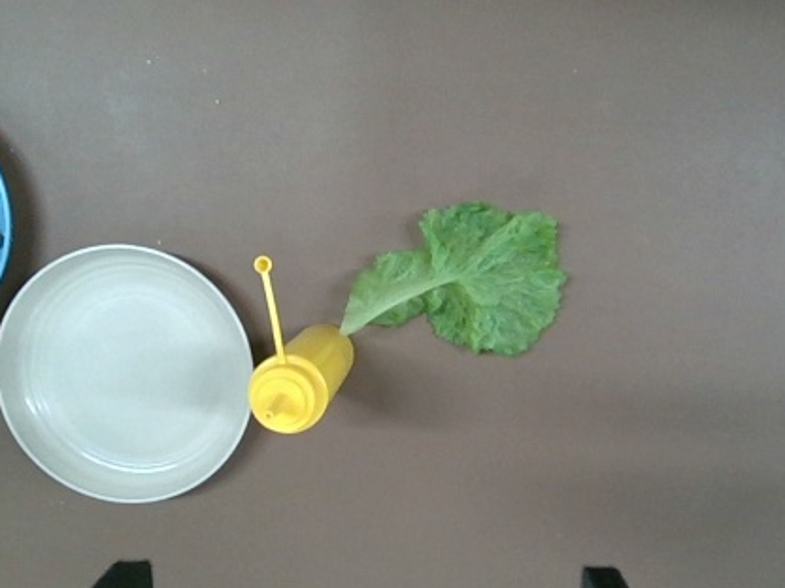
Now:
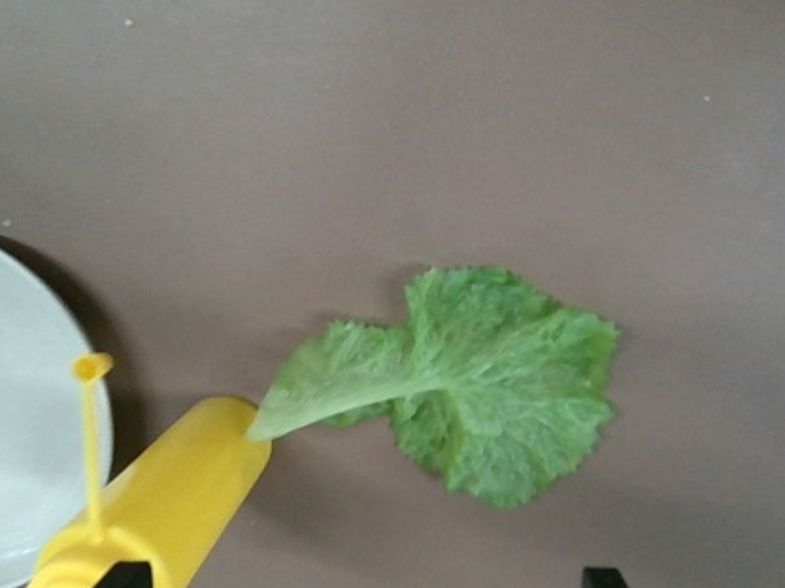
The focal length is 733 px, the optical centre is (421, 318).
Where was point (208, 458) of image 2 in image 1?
[322, 341]
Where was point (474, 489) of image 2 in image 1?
[490, 344]
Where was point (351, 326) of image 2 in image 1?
[390, 255]
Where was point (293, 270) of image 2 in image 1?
[346, 232]
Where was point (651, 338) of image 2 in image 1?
[579, 225]
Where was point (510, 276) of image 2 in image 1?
[482, 205]
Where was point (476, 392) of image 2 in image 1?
[476, 278]
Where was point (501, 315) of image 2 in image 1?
[481, 230]
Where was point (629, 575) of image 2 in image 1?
[606, 389]
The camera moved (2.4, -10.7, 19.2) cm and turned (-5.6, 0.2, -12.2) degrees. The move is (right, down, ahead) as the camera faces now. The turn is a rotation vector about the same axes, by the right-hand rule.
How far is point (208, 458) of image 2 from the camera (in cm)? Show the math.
Same point in image 1: (322, 341)
Lens distortion: small
Without the rotation = (322, 341) rotated by (5.6, -0.2, 12.2) degrees = (324, 248)
Parallax in y = 248 - 458 = -210 px
Pixels from centre = 248 - 318 = -70 px
Depth = (focal length * move down - pixels from centre * move ahead) / parallax = (733 * (-10.7) - (-70) * 19.2) / (-210) = (-7843.1 - (-1344)) / (-210) = -6499.1 / (-210) = 30.9 cm
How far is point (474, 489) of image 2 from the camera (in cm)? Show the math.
Same point in image 1: (490, 344)
Lens distortion: small
Without the rotation = (490, 344) rotated by (5.6, -0.2, 12.2) degrees = (488, 287)
Parallax in y = 287 - 489 = -202 px
Pixels from centre = 287 - 318 = -31 px
Depth = (focal length * move down - pixels from centre * move ahead) / parallax = (733 * (-10.7) - (-31) * 19.2) / (-202) = (-7843.1 - (-595.2)) / (-202) = -7247.9 / (-202) = 35.9 cm
